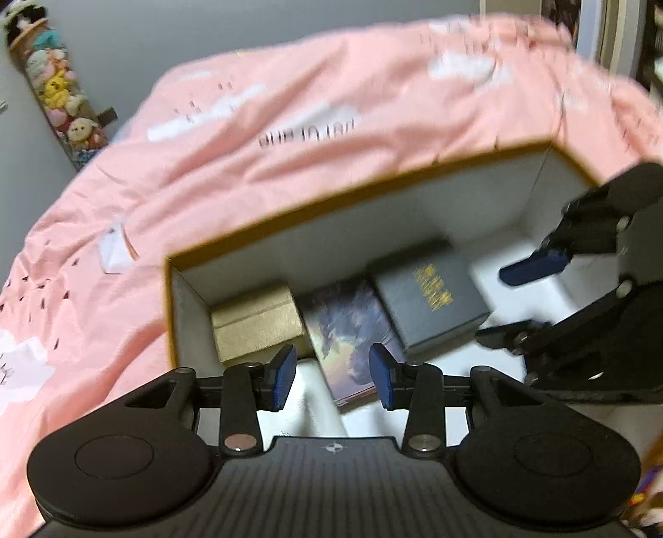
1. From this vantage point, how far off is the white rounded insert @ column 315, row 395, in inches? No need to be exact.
8 in
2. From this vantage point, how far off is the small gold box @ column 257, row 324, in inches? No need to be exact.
7 in
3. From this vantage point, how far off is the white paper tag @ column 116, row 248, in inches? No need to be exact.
10 in
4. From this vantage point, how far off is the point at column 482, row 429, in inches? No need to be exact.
2 in
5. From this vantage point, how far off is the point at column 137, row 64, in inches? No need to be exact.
48 in
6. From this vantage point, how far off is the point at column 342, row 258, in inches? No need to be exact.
8 in
